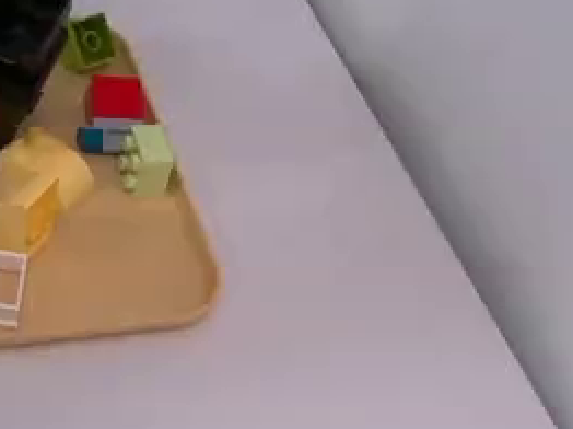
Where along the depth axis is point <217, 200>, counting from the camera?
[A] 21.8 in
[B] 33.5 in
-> [A]
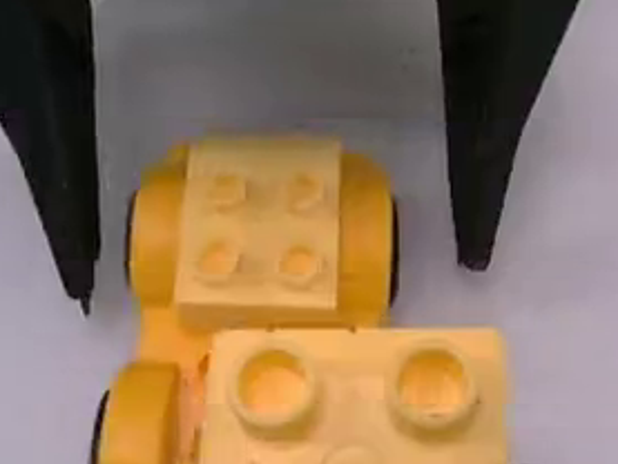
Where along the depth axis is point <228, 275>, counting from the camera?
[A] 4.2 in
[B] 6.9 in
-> [B]
